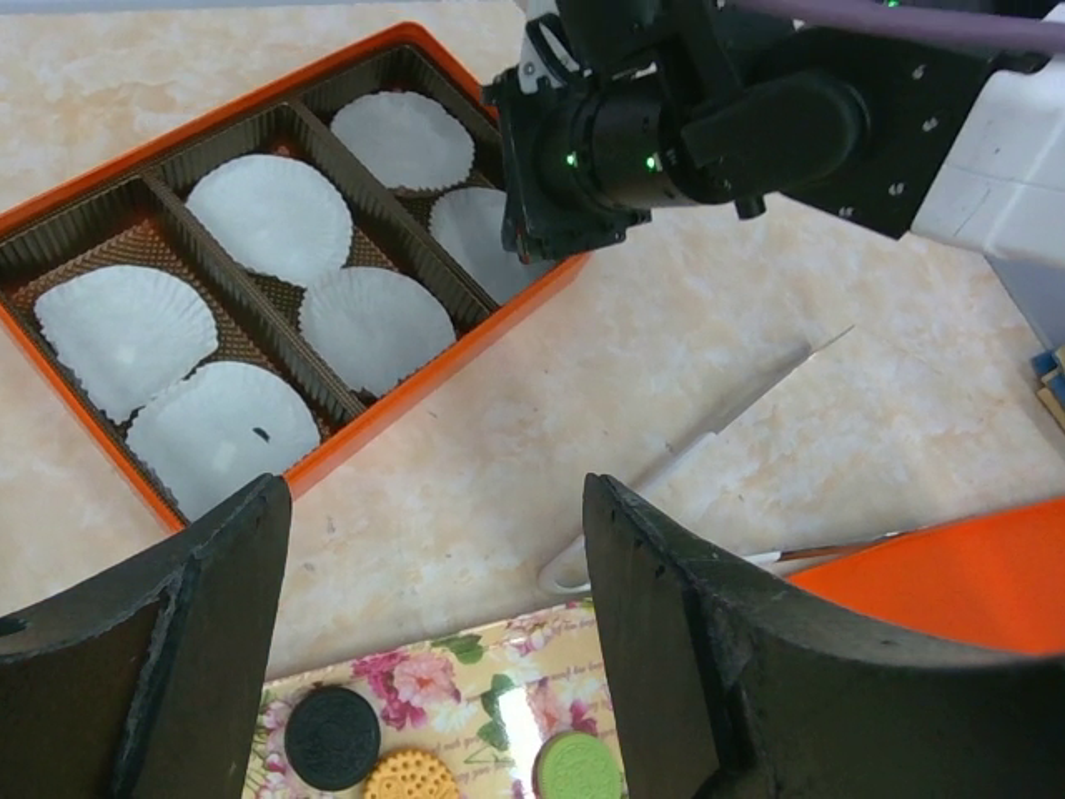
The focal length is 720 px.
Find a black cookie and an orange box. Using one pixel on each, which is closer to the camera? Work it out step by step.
Black cookie: pixel (331, 724), depth ≈ 34.6 cm
Orange box: pixel (102, 220), depth ≈ 41.8 cm
Compare the depths: 34.6 < 41.8
Closer: black cookie
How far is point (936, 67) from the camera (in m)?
0.197
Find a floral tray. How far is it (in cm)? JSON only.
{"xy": [473, 694], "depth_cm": 37.6}
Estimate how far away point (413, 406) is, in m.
0.426
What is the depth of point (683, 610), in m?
0.089
